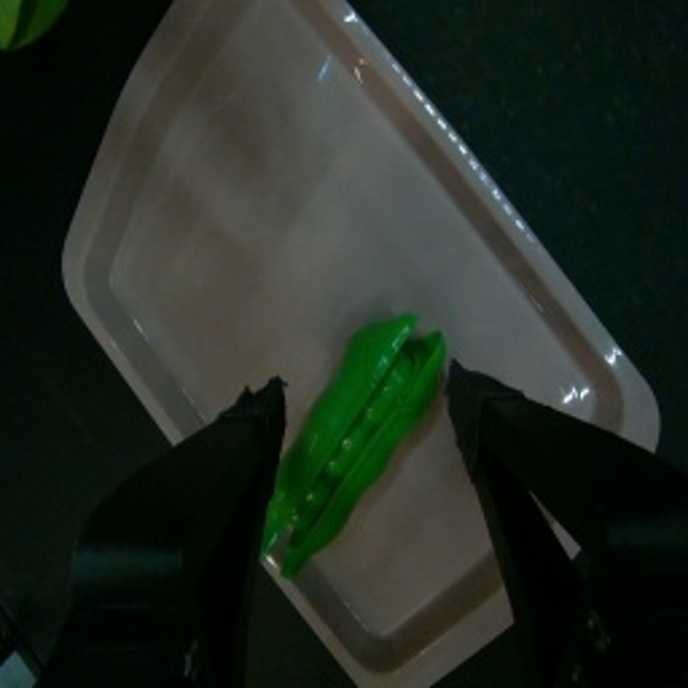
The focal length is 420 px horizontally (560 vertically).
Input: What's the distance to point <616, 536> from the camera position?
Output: 0.071 meters
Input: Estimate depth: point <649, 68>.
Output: 0.139 meters
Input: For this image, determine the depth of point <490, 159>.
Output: 0.153 meters
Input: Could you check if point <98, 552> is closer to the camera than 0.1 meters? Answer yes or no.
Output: yes
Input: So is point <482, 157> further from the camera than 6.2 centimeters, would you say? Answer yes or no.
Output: yes
